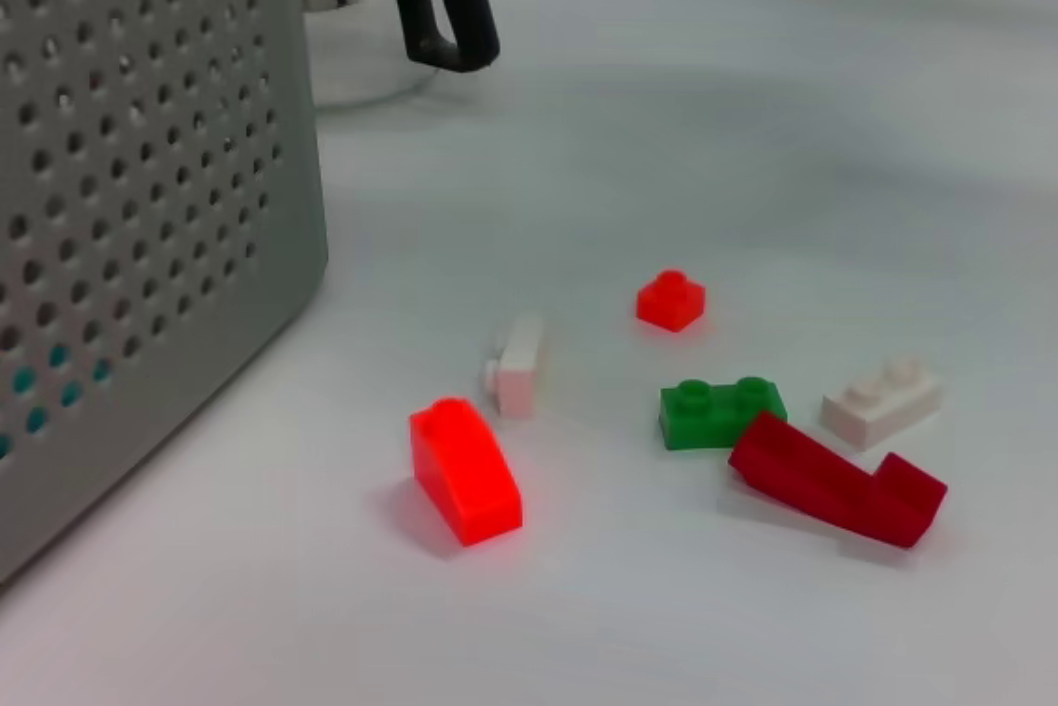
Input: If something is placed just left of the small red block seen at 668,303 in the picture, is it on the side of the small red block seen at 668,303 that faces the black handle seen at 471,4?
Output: Yes.
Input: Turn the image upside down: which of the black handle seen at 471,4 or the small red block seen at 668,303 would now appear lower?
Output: The black handle.
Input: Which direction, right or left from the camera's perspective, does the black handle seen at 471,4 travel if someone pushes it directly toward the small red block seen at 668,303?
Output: Right.
